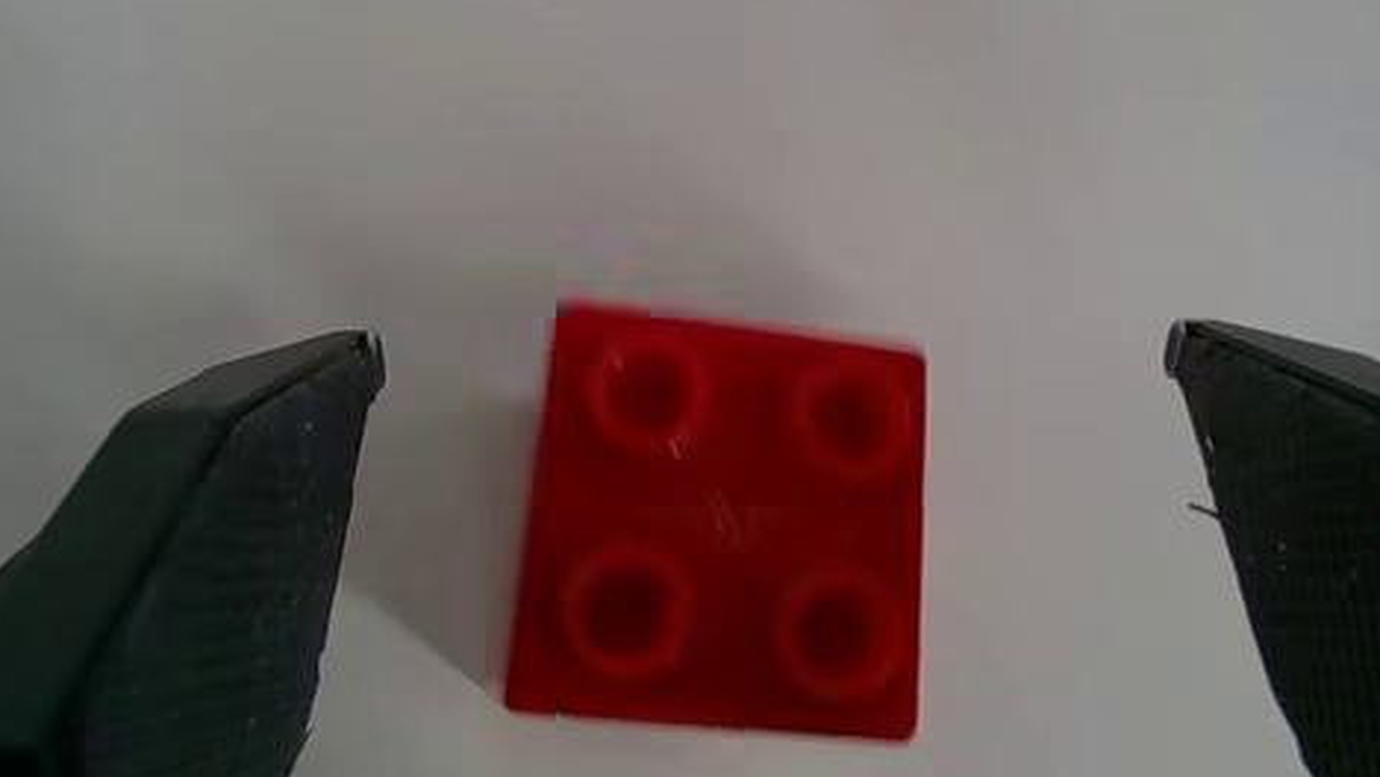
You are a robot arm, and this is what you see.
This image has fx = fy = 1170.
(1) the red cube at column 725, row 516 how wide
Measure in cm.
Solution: Maybe 3.3 centimetres.
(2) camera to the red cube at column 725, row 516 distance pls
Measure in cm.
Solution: It's roughly 9.5 centimetres from the lens.
